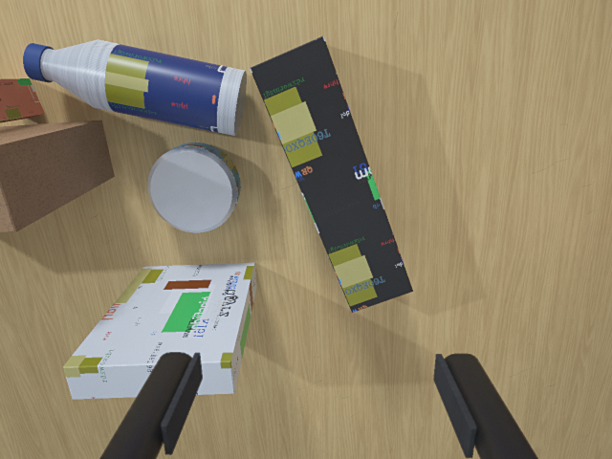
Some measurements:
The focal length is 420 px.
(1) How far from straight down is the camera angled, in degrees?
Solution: 21 degrees.
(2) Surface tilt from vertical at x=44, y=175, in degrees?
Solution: 0 degrees.
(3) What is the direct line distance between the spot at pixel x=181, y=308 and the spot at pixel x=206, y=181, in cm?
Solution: 11.9 cm.
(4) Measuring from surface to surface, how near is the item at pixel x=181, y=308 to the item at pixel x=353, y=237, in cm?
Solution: 8.6 cm.
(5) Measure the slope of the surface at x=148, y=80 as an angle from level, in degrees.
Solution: 12 degrees.
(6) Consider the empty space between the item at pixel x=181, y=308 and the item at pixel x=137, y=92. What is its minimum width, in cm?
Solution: 14.2 cm.
